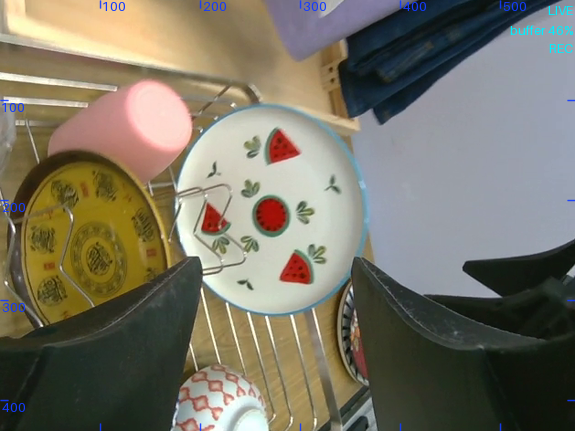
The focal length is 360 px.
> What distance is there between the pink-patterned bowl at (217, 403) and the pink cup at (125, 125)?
25.3cm
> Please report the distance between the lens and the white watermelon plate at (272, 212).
35.9cm
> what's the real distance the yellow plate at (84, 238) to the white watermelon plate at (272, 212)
16.7cm
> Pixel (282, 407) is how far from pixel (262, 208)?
29.6cm
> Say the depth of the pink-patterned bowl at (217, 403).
32.7cm
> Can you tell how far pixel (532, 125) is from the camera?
62.6cm
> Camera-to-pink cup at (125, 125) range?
23.9cm
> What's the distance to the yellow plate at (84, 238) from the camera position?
26.0cm
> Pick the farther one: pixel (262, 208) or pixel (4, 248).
pixel (262, 208)
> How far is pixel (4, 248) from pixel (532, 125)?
76.6cm
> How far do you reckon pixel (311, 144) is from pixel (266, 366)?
30.7cm
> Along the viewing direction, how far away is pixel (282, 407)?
48.3cm
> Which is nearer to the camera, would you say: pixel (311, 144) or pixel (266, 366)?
pixel (311, 144)
